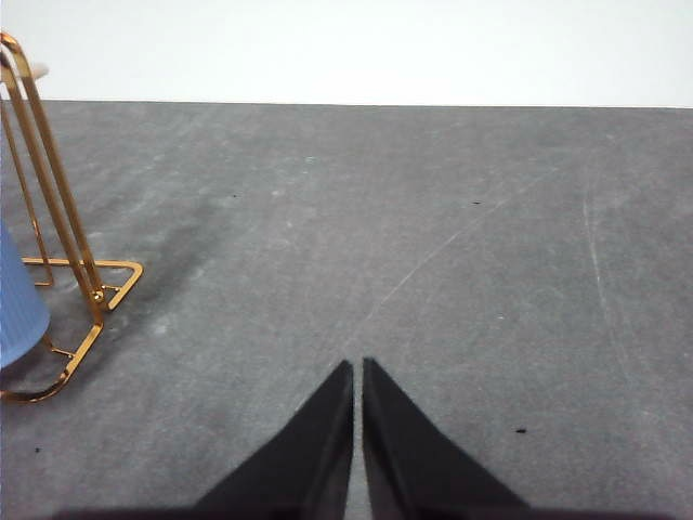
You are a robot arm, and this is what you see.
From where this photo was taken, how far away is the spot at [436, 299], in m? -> It's about 0.330 m away.
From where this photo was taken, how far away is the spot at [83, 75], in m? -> It's about 0.693 m away.
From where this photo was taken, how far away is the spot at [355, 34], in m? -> It's about 0.633 m away.
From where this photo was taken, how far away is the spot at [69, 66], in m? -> It's about 0.688 m away.
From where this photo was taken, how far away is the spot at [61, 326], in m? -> It's about 0.311 m away.
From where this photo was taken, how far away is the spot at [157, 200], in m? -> It's about 0.453 m away.
